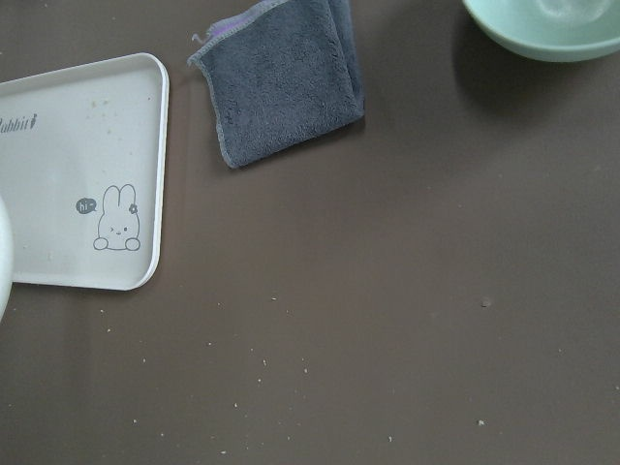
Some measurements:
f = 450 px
> The spot at [165, 86]: more than 50 cm from the lens or not?
1. No 2. Yes
1
> Where along the depth axis is the spot at [288, 90], counting from the camera?
1. 35.5 cm 2. 16.2 cm
1
> What's the depth to the spot at [114, 58]?
1. 122.5 cm 2. 44.9 cm 3. 74.2 cm
2
